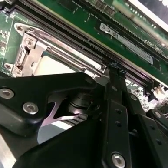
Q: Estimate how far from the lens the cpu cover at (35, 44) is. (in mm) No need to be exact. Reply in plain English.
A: Roughly 154 mm from the viewpoint.
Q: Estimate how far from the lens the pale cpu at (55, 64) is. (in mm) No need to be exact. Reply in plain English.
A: Roughly 163 mm from the viewpoint.
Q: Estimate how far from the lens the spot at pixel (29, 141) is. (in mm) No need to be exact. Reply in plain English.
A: Roughly 72 mm from the viewpoint.
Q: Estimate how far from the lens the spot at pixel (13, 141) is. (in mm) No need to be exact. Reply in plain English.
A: Roughly 70 mm from the viewpoint.
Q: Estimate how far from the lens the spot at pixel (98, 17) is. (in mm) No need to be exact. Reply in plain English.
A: Roughly 122 mm from the viewpoint.
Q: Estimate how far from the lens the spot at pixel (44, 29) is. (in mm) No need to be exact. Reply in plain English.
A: Roughly 146 mm from the viewpoint.
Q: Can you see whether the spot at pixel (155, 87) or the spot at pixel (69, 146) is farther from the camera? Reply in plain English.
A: The spot at pixel (155, 87), by depth.
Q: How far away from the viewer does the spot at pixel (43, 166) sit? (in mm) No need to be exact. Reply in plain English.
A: I'd estimate 57 mm.
